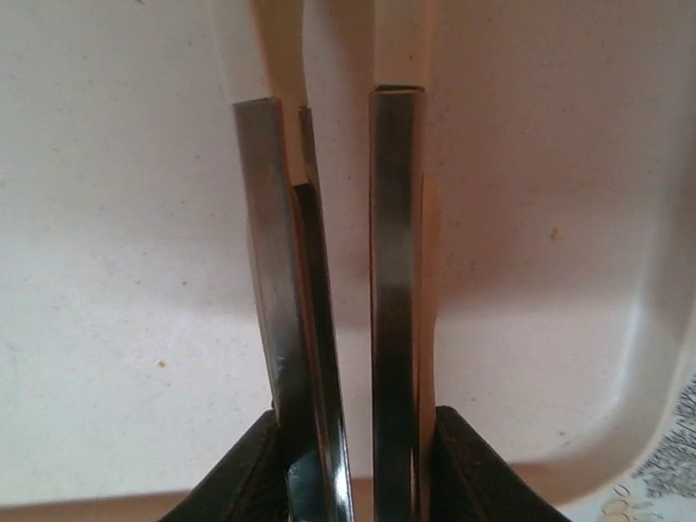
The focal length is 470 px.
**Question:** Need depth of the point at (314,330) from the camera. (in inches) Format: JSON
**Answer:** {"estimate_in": 3.1}

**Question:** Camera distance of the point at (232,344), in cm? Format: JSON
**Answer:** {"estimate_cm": 11.6}

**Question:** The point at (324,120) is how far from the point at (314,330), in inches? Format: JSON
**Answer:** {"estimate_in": 1.8}

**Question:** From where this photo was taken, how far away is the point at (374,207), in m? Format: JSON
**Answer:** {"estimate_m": 0.071}

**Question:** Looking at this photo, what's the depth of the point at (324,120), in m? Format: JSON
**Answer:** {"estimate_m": 0.098}

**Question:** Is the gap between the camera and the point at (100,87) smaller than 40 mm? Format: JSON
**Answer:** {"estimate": false}

